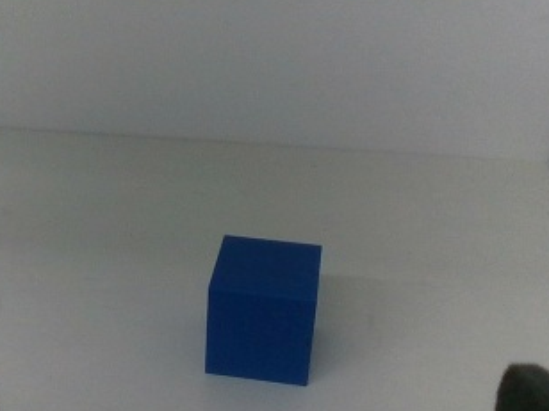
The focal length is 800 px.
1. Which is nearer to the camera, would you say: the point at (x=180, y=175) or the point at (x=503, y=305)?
the point at (x=503, y=305)
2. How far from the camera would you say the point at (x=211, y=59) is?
60.9 cm
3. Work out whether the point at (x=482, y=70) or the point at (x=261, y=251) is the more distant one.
the point at (x=482, y=70)
